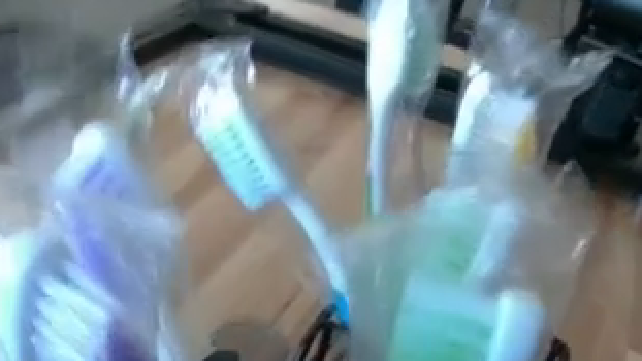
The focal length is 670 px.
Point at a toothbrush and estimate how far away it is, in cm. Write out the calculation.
Position in the image: (226, 124)
Opposite edges: (246, 210), (294, 178)
Size in pixels = √((294 - 246)² + (210 - 178)²) = 58 px
True size ≈ 1.6 cm
Distance = focal length · true size / size in pixels = 670 · 1.6 / 58 = 18.5 cm
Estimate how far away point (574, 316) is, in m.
0.394
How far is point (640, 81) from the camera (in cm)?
48.6
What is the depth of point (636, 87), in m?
0.489
